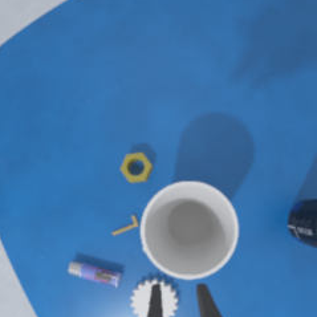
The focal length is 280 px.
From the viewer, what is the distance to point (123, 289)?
1.014 feet

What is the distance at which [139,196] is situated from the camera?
1.072 ft

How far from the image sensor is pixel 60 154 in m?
0.348

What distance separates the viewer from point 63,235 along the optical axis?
329 mm

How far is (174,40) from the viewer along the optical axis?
1.174 ft

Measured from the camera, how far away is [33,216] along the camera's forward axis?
33.8 centimetres

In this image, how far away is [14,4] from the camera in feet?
5.220

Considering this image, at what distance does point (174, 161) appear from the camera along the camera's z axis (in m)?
0.330

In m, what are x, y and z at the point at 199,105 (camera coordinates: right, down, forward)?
(0.051, -0.067, 0.338)
